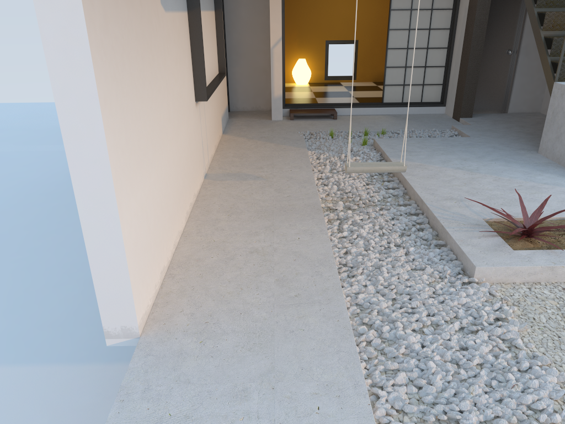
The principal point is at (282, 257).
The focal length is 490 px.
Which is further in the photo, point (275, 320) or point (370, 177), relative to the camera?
point (370, 177)

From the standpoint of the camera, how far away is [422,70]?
7465mm

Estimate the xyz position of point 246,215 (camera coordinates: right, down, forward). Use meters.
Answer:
(-0.29, -0.34, 3.91)

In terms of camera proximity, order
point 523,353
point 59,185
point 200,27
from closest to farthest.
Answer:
point 523,353 < point 200,27 < point 59,185

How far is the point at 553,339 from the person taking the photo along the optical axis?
2.50 metres

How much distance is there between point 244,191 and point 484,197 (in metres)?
2.07

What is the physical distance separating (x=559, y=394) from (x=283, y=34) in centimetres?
642

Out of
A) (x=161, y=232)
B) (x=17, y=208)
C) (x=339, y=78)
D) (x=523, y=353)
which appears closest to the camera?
(x=523, y=353)

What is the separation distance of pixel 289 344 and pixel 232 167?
3106 millimetres

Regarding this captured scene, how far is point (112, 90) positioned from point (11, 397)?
6.93ft

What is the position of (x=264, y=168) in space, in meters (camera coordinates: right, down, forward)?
(-0.19, -0.94, 5.09)

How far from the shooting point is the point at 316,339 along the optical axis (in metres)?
2.43

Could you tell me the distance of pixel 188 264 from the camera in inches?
124

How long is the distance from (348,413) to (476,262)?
1.52 m

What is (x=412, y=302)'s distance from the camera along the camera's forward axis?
8.96 ft

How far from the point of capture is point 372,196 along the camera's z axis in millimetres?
4407

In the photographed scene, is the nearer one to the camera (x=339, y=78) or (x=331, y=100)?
(x=331, y=100)

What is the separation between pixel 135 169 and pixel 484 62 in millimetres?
6404

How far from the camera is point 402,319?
2.60 m

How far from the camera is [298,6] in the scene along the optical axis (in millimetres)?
9436

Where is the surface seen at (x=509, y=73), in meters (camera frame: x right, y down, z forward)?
(3.34, -2.72, 7.16)

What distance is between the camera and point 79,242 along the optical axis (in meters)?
5.14

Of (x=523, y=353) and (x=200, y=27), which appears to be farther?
(x=200, y=27)
